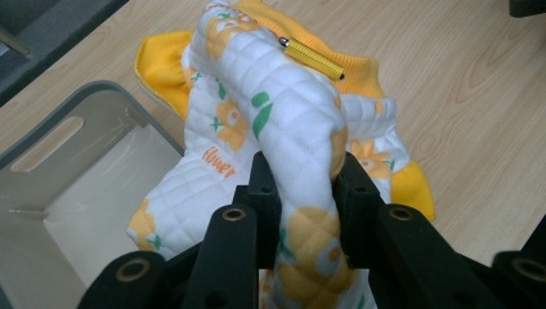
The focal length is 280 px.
### How far is the white-and-yellow quilted garment @ (283, 129) from me, looking through this camera (mm)? Roughly is fine.
~78 mm.

### depth of the spot at pixel (508, 48)
Answer in mm. Roughly is fine.
~344 mm.

### What distance separates the spot at pixel (251, 77) from the camera (mm)? Roughly is fine.
~84 mm.

